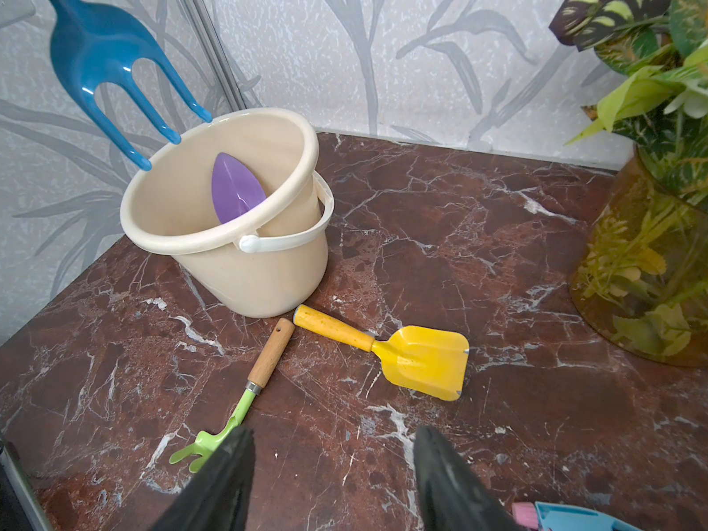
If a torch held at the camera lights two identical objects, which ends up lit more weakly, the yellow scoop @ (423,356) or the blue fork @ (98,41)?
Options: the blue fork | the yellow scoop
the yellow scoop
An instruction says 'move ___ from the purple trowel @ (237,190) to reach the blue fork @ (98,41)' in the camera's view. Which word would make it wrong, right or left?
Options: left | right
right
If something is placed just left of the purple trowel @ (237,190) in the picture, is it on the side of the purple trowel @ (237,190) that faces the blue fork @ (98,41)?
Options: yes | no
yes
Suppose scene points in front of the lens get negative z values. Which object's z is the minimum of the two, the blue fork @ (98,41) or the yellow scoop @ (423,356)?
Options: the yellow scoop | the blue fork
the yellow scoop
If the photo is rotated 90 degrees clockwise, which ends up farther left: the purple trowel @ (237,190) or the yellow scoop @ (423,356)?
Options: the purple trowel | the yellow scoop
the yellow scoop
